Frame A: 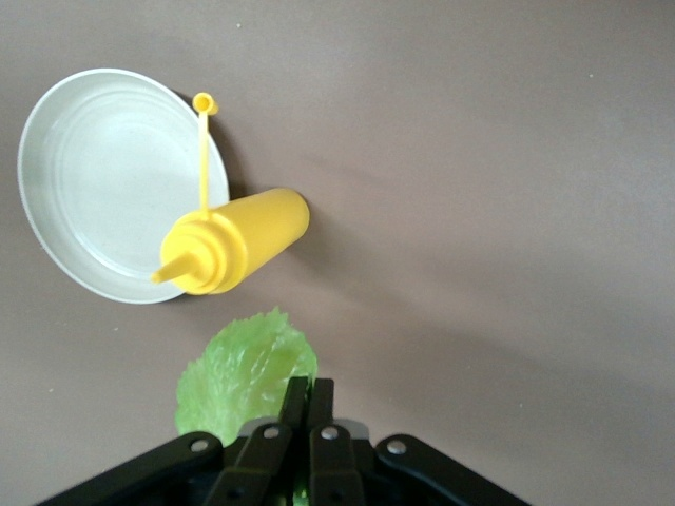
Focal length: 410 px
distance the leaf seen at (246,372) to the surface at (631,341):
32cm
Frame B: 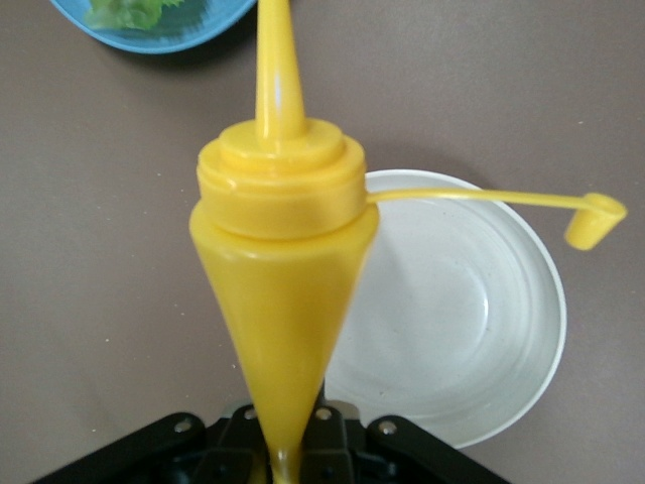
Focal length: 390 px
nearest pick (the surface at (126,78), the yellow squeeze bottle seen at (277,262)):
the yellow squeeze bottle seen at (277,262)
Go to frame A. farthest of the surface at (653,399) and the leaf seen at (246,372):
the surface at (653,399)
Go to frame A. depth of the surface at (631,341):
33cm
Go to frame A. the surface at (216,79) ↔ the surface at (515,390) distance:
37cm
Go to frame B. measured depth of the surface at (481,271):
25cm
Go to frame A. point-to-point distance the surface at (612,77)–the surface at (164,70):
35cm
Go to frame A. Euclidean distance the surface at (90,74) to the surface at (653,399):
53cm
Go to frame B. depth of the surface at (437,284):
26cm
